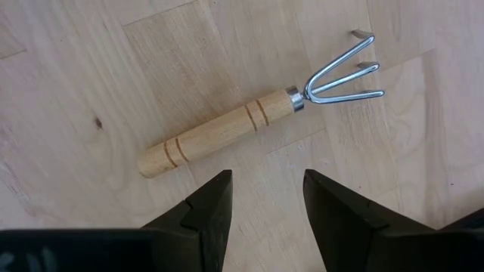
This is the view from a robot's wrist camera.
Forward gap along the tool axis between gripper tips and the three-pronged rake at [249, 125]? 2.9 centimeters
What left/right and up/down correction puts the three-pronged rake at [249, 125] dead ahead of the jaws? Left by 0.7 centimeters, up by 1.6 centimeters
